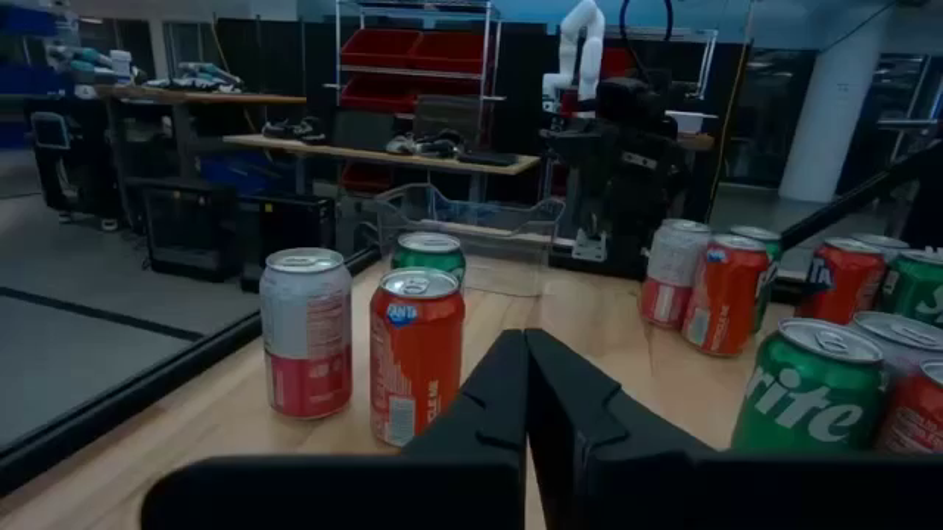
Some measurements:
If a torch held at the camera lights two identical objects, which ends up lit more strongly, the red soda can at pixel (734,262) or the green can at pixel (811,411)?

the green can

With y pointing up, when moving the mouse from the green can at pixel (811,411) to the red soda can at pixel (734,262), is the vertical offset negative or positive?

positive

